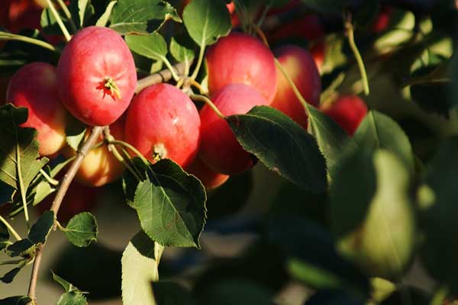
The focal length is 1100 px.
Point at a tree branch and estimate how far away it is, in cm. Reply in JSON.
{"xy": [59, 200], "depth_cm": 42.6}
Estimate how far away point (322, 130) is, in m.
0.46
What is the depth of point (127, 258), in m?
0.45
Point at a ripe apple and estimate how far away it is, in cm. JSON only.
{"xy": [96, 75], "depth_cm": 42.5}
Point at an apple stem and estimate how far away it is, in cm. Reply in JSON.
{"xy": [356, 52], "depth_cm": 52.0}
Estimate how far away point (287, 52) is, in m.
0.52
